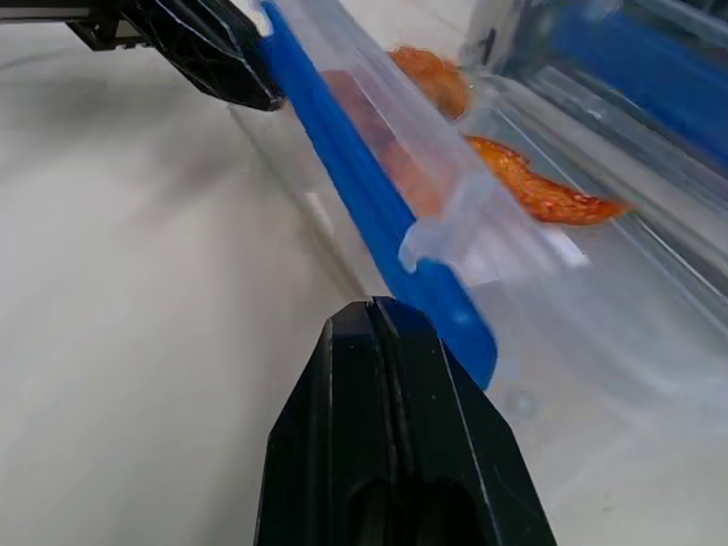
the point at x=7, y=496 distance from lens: 13 centimeters
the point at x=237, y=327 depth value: 18 centimeters
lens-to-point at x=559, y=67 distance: 28 centimeters
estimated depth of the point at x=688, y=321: 20 centimeters
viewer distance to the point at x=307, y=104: 15 centimeters
